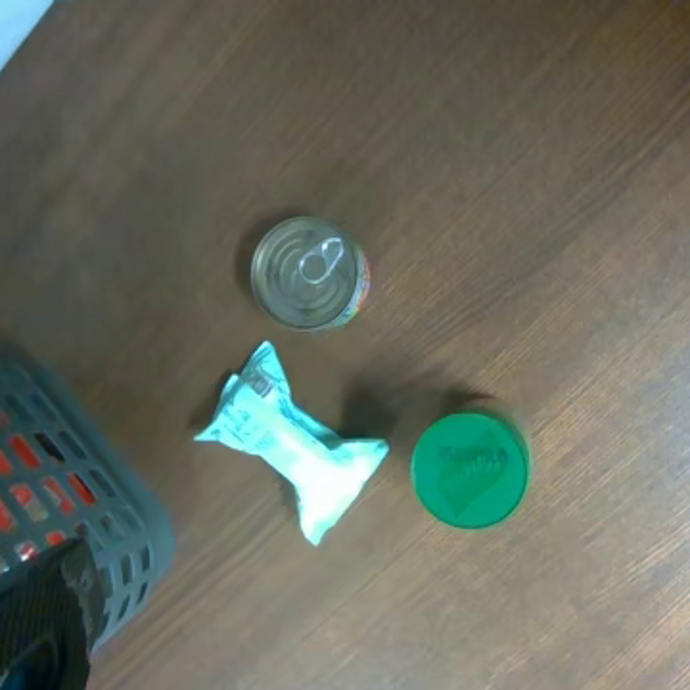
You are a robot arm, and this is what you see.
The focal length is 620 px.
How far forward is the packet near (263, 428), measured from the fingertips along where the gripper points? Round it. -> roughly 11 in
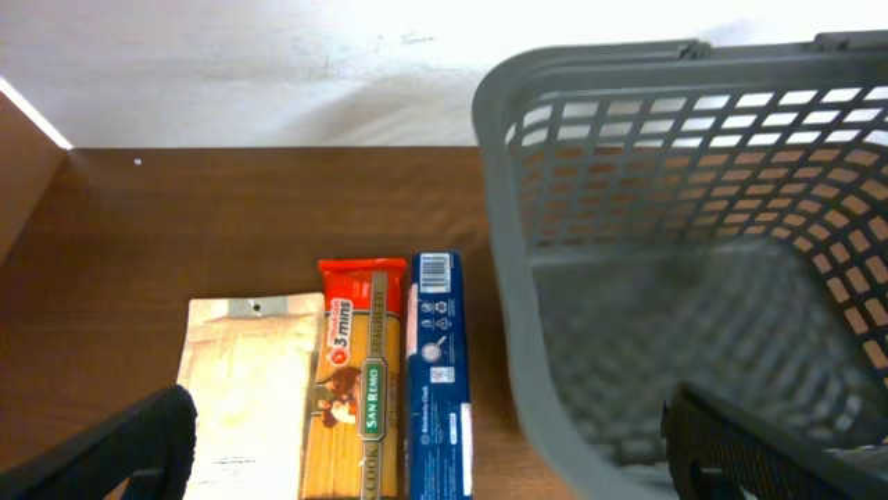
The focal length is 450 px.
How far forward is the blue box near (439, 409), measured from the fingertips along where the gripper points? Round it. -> roughly 9 in
